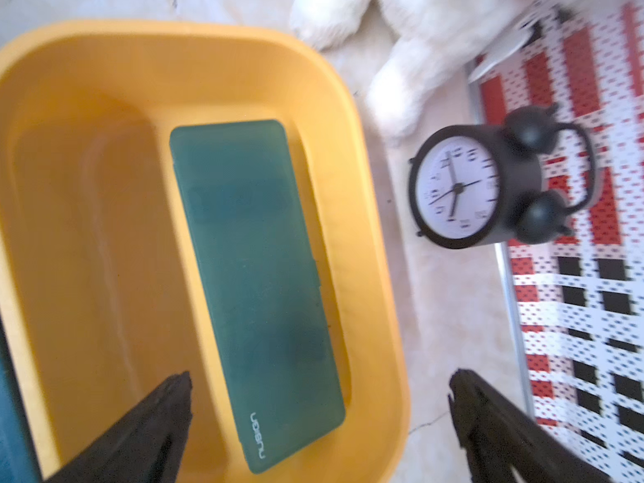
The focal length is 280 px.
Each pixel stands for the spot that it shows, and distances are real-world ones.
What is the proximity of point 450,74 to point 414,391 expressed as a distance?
0.24 metres

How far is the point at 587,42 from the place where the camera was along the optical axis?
0.24 meters

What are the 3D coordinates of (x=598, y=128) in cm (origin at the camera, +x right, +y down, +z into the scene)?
(24.7, -9.4, 25.1)

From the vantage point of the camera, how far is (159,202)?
0.562 ft

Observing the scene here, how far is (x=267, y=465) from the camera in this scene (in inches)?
6.77

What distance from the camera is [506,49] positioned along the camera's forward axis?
0.17 m

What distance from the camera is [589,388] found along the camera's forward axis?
12.14 inches

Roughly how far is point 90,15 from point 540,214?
0.30 meters

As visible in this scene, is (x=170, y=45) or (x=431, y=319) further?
(x=431, y=319)

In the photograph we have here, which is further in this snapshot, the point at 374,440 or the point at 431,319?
the point at 431,319

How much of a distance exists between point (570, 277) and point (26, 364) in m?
0.42

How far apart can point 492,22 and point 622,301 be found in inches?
10.72

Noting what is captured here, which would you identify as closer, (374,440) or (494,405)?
(494,405)

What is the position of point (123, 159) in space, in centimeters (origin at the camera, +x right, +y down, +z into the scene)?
(-11.9, -4.6, 16.4)

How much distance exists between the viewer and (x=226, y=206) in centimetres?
16.6

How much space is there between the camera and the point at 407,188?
254 mm

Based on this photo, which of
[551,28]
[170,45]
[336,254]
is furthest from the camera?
[551,28]

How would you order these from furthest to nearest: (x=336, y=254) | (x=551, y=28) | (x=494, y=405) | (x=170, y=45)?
(x=551, y=28)
(x=336, y=254)
(x=170, y=45)
(x=494, y=405)

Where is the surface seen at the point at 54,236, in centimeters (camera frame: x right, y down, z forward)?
(-12.4, -0.2, 12.7)

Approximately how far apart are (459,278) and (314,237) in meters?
0.17

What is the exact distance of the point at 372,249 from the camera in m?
0.17

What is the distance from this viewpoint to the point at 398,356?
0.554 ft

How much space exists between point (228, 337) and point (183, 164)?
3.83 inches
